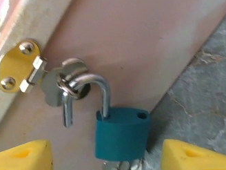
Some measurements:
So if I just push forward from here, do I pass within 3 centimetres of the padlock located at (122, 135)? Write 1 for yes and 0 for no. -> 1
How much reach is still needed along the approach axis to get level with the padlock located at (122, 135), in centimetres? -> 2 centimetres
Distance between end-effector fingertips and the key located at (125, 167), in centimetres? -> 5 centimetres
